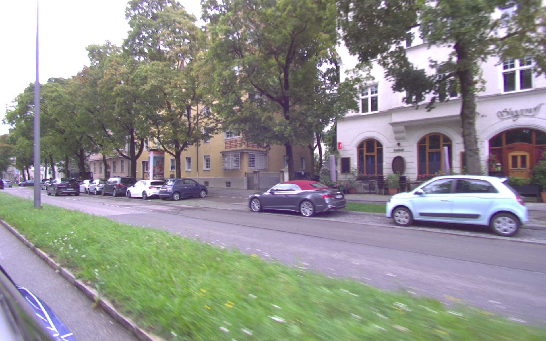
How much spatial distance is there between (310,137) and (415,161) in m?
7.29

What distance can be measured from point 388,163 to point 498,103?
6.36 m

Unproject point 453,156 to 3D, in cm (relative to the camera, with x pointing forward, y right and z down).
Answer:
(1633, 1061, -76)

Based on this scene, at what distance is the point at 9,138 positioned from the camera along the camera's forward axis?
51818 millimetres

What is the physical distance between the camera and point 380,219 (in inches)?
405

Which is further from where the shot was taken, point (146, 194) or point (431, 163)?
point (146, 194)

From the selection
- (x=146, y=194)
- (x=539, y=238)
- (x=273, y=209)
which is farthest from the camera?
(x=146, y=194)

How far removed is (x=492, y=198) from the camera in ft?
24.5

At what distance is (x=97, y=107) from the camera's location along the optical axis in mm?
28039

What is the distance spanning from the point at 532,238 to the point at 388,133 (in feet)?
40.5

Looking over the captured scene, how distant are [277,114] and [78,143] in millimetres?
30799

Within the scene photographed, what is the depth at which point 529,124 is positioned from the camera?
46.4 feet

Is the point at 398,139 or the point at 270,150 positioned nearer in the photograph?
the point at 398,139

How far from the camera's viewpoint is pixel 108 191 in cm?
2502

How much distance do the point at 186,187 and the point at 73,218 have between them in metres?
12.4

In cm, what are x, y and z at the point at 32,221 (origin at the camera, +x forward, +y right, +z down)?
(744, -620, 133)

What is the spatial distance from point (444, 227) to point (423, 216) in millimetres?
741

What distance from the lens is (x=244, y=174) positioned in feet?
91.5

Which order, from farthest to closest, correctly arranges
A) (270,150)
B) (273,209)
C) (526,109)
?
1. (270,150)
2. (526,109)
3. (273,209)

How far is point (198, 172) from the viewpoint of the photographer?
108 feet

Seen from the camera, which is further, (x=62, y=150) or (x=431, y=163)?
(x=62, y=150)

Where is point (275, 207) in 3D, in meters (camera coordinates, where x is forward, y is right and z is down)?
(12.00, 0.27, 1.56)

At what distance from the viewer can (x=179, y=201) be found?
19.5m
